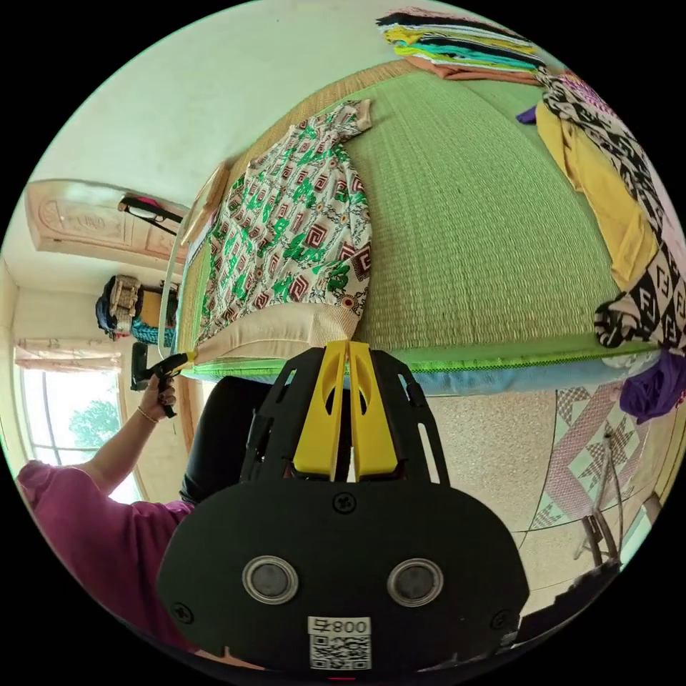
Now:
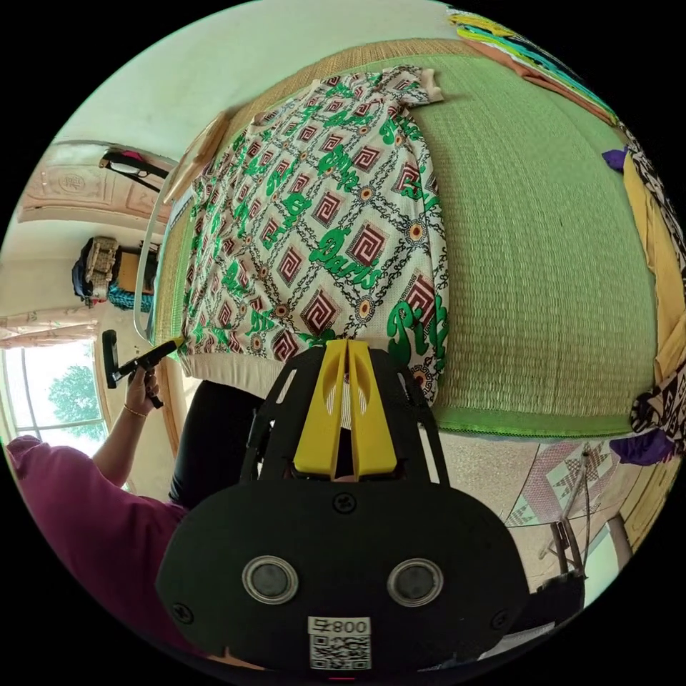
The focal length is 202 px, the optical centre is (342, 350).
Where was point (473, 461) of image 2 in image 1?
[485, 461]
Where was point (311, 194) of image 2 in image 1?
[290, 216]
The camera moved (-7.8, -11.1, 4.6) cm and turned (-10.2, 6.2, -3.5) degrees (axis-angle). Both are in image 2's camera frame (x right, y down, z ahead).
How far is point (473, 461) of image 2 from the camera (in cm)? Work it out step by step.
Same point in image 1: (485, 461)
Lens distortion: too large to triangulate
Estimated depth ≈ 56.9 cm
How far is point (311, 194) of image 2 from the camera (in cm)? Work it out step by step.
Same point in image 1: (290, 216)
Lens distortion: too large to triangulate
Estimated depth ≈ 22.9 cm
